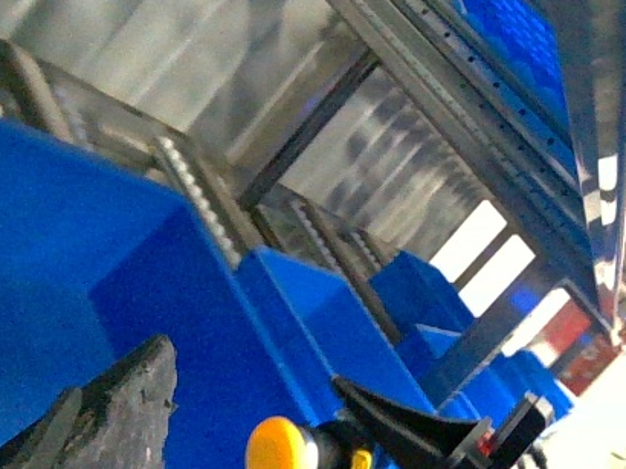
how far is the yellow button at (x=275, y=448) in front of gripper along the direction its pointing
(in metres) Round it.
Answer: 0.13
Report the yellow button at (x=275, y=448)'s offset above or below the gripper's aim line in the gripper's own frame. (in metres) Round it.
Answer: down: 0.18
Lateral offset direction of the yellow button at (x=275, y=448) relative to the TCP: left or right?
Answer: left
